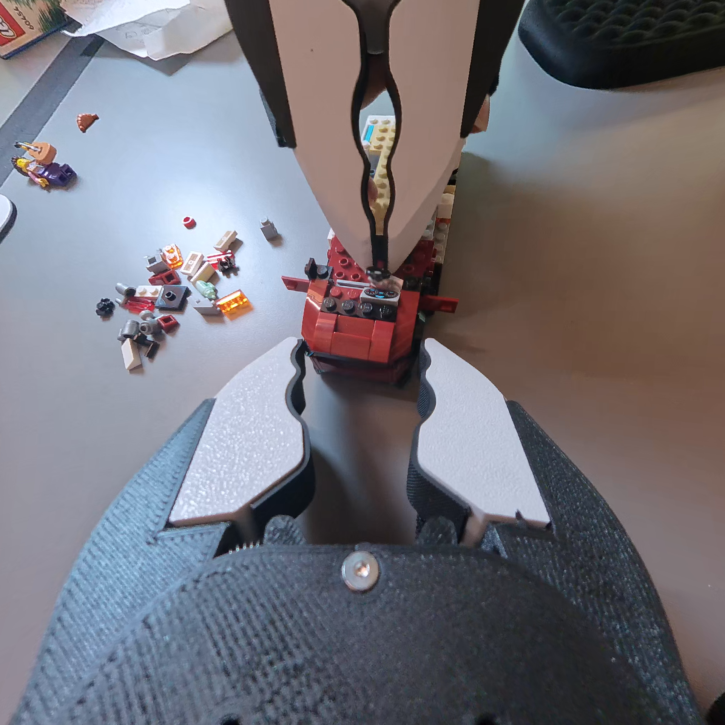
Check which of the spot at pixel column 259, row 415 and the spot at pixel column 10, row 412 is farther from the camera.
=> the spot at pixel column 10, row 412
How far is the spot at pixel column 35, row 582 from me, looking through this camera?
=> 13.5 cm
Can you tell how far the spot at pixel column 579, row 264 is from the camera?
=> 16.8 cm
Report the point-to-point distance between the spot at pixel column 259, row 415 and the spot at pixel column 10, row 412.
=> 18.8 cm
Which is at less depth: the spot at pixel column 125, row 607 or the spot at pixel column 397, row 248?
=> the spot at pixel column 125, row 607
